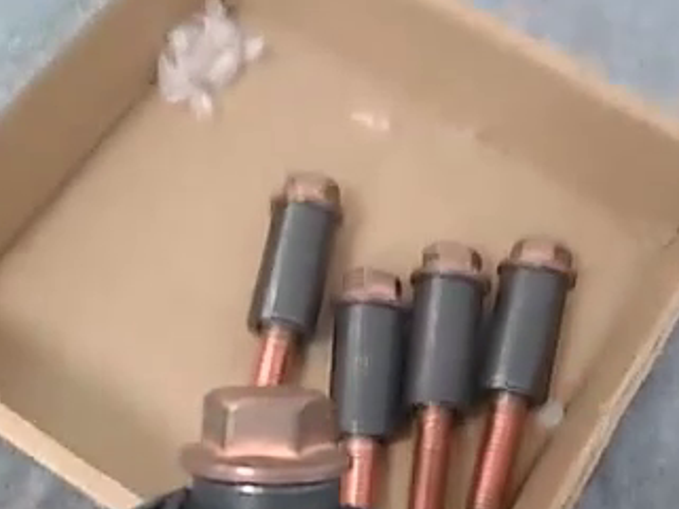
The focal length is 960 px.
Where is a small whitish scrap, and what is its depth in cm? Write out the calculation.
Position in the image: (208, 49)
Edges: (170, 31), (231, 81)
Size in pixels = √((231 − 170)² + (81 − 31)²) = 79 px
True size ≈ 2.3 cm
Depth = focal length × true size ÷ size in pixels = 960 × 2.3 ÷ 79 = 27.9 cm
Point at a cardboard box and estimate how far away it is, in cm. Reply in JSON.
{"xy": [62, 286], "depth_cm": 26.5}
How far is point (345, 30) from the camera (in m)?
0.28
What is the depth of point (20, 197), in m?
0.26
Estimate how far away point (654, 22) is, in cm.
29.9
